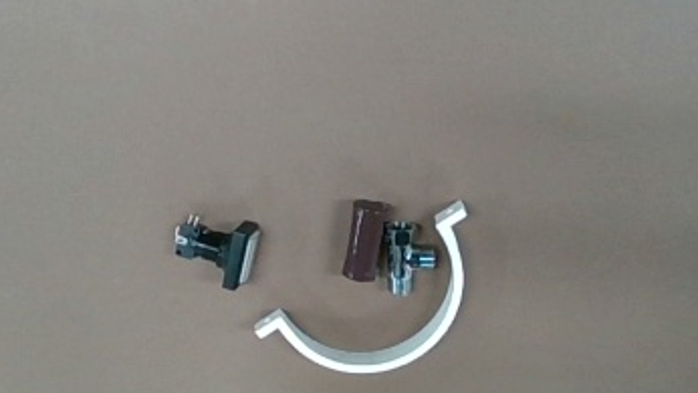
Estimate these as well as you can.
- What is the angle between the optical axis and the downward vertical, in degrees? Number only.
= 15
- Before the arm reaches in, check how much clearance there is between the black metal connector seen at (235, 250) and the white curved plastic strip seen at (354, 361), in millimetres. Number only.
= 36
